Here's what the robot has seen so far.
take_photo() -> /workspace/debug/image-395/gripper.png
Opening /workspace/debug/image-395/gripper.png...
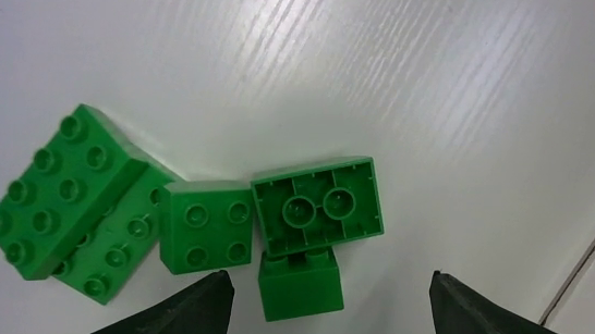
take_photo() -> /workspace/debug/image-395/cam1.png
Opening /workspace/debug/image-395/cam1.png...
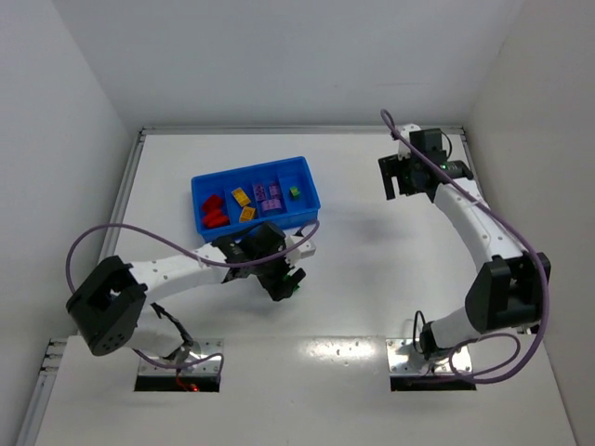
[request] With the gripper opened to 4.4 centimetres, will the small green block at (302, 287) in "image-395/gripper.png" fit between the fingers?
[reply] yes
